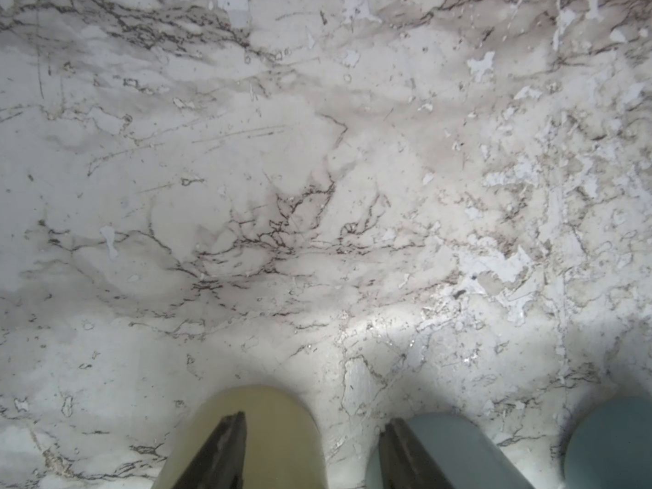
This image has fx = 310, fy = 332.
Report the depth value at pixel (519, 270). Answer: Roughly 17.3 cm
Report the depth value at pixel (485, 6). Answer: Roughly 16.0 cm
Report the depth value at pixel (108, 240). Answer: Roughly 14.6 cm
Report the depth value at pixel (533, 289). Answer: Roughly 17.4 cm
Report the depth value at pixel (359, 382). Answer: Roughly 16.7 cm
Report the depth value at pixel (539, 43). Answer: Roughly 16.5 cm
